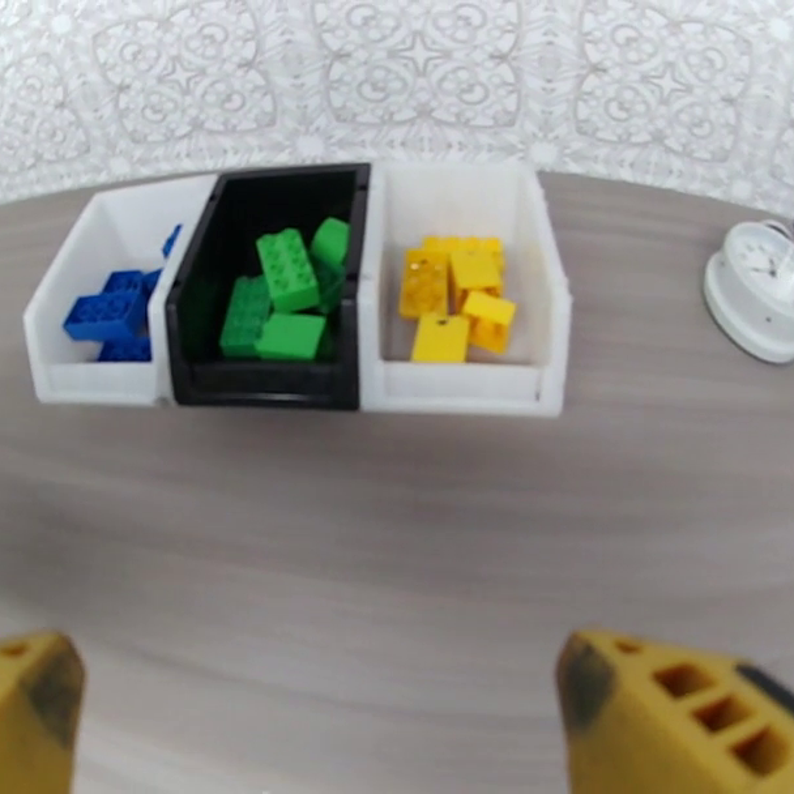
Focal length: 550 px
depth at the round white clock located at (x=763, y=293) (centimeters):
29.2
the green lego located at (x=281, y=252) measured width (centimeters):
3.1
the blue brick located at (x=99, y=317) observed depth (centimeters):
37.9
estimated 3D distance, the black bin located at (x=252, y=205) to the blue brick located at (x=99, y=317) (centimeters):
14.6
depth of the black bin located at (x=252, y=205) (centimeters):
40.6
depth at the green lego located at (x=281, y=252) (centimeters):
38.0
